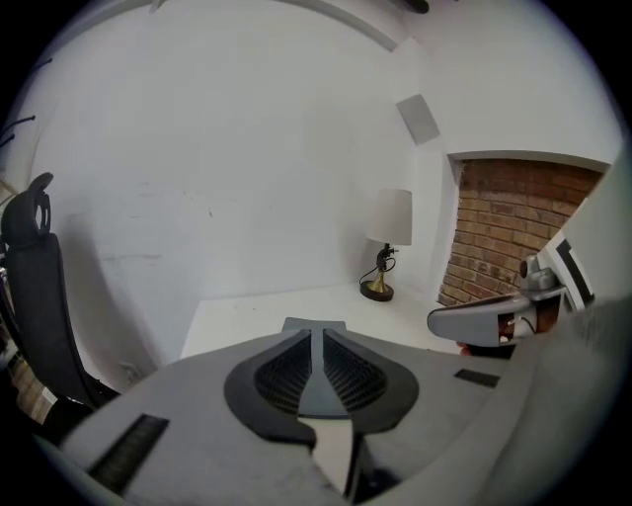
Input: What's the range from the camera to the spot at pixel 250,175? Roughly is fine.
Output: ~37 centimetres
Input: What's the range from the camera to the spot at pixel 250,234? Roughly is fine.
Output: ~41 centimetres
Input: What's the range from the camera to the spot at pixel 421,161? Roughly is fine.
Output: ~60 centimetres
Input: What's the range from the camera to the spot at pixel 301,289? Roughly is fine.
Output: ~53 centimetres
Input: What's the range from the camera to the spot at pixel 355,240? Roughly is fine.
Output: ~58 centimetres
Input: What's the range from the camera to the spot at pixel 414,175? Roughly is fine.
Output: ~65 centimetres
